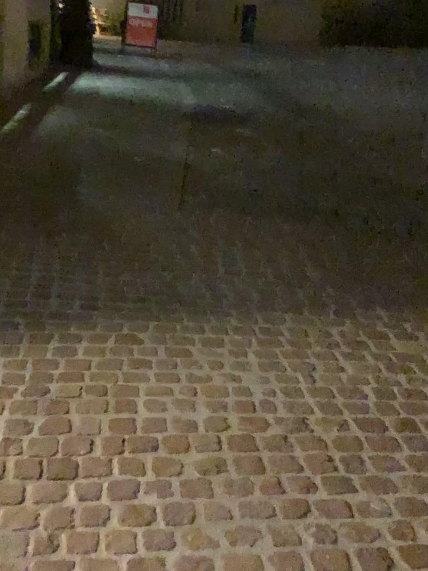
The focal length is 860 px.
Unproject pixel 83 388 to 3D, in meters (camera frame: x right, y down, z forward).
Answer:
(-0.44, 0.35, 2.95)

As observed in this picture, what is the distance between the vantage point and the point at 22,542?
218 centimetres

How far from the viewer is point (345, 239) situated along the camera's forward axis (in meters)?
4.75

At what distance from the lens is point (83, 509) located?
2315mm

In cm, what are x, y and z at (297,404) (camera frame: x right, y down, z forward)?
(27, 39, 292)

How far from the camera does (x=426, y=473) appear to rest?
2.58m

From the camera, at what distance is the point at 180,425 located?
108 inches

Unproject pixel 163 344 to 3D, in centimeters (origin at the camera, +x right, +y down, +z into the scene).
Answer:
(-19, 22, 331)

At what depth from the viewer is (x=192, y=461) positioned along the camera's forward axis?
2.56 metres

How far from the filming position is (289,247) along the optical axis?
4.53 m

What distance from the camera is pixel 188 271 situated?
408cm

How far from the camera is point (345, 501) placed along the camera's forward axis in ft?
7.94
